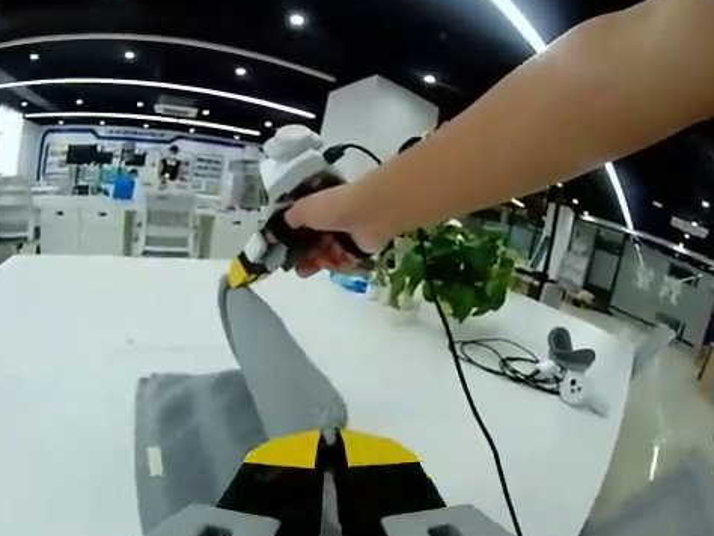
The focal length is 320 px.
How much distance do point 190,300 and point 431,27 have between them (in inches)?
125.77

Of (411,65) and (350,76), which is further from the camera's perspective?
(350,76)

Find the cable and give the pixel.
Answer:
[469, 389]

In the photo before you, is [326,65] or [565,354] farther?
[326,65]

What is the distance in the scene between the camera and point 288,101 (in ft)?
16.59

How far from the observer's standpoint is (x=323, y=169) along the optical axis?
316 millimetres

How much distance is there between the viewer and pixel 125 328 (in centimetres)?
45.5

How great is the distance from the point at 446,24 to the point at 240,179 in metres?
2.77

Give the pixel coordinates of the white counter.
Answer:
(8, 372)

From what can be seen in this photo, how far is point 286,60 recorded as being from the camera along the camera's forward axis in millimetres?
3442

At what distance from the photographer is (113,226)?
6.574 ft

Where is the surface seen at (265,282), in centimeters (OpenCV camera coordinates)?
(-27.2, 4.1, 93.1)

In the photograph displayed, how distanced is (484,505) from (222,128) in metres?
6.91

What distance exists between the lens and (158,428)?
0.28 metres

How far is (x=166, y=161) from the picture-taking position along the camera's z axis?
5.11 m

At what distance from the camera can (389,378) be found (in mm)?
531

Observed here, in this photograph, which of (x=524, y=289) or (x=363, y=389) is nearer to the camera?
(x=363, y=389)

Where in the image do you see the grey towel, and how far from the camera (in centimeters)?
(196,432), 29.2 centimeters

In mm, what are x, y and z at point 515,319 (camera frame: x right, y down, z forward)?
(632, 197, 1148)

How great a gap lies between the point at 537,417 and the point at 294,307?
1.962ft

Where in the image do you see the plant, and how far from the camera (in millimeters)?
[452,264], 768 millimeters
